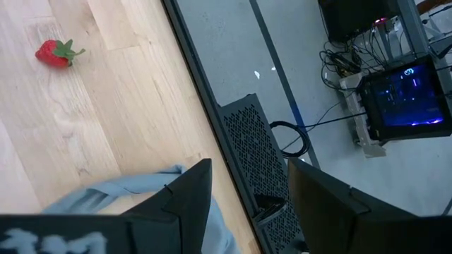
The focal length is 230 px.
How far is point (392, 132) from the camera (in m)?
1.853
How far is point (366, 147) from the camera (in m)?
2.011
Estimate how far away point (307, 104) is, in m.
1.862
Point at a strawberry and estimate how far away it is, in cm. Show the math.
Location: (55, 53)
Edge pixels: (49, 64), (70, 39)
Size in the image = sqrt((70 - 49)^2 + (64 - 39)^2) = 33 px
Actual size: about 4.3 cm
Distance = focal length * actual size / size in the image = 230 * 4.3 / 33 = 30.0 cm
